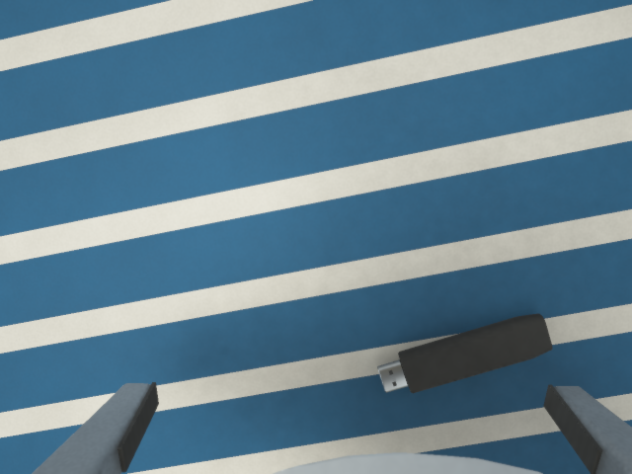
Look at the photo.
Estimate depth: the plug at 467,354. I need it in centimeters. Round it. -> Approx. 12 cm.
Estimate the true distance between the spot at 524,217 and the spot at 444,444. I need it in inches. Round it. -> Approx. 3 in.
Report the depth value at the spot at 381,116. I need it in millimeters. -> Approx. 122 mm.
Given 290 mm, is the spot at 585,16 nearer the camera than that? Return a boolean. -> True
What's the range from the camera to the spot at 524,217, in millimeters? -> Approx. 124 mm.
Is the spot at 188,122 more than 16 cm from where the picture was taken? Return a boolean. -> False
